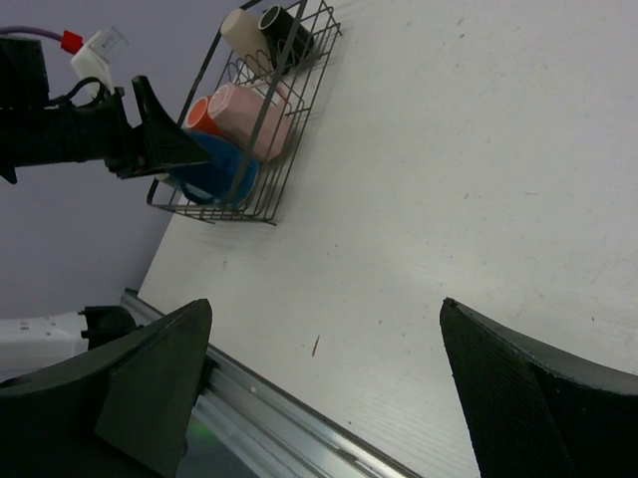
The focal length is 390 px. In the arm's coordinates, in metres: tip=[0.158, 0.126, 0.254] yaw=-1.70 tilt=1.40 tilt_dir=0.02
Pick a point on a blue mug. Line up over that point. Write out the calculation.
Blue mug: at (204, 183)
Where the gripper would land: (518, 372)
Gap right in the picture: about -0.314 m
Gap up in the picture: about 0.260 m
Picture right, in the arm's axes = (cos(yaw), sin(yaw)) = (cos(-1.70), sin(-1.70)) = (-0.129, -0.992)
Picture up, in the arm's axes = (-sin(yaw), cos(yaw)) = (0.992, -0.129)
Move = gap right * picture right + gap up * picture up = -0.314 * (-0.129, -0.992) + 0.260 * (0.992, -0.129) = (0.298, 0.278) m
Target = tip + move = (0.158, 0.126) + (0.298, 0.278) = (0.456, 0.404) m
Distance to move = sqrt(0.298^2 + 0.278^2) = 0.408 m
Lined up before moving (within 0.02 m)? 0.408 >= 0.02, so no
